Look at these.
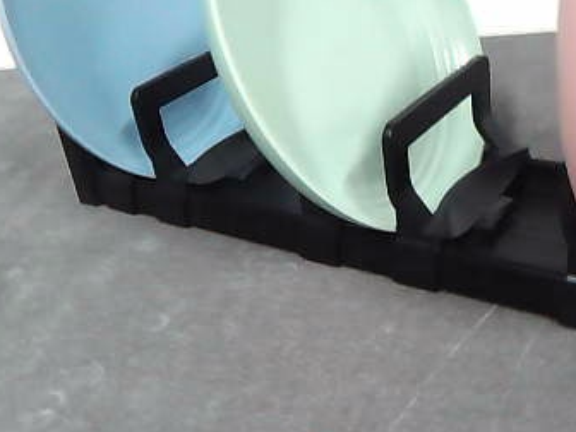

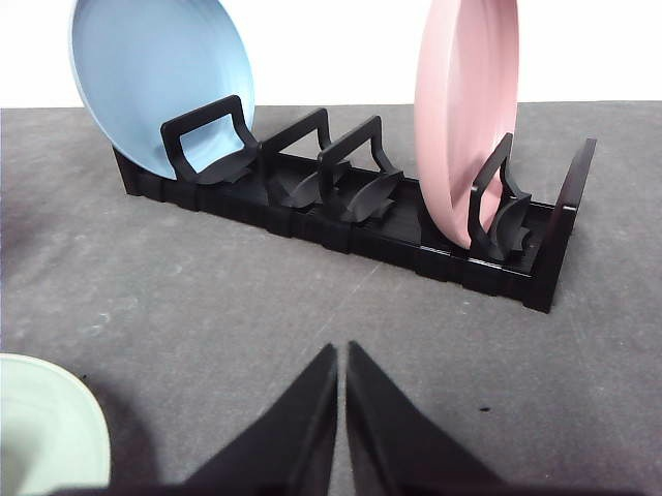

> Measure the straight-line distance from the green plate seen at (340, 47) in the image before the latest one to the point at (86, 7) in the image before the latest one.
Estimated: 15.2cm.
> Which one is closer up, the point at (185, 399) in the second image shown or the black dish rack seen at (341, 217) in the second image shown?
The point at (185, 399) in the second image shown, by the look of it.
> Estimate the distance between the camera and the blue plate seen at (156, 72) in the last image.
About 44.8cm from the camera.
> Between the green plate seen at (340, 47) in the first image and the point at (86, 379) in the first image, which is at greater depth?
The more distant is the green plate seen at (340, 47) in the first image.
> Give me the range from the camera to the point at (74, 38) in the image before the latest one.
Its depth is about 45.0cm.
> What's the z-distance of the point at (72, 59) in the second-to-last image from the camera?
I'd say 44.7cm.
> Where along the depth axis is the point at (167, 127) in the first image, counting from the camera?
Around 48.3cm.
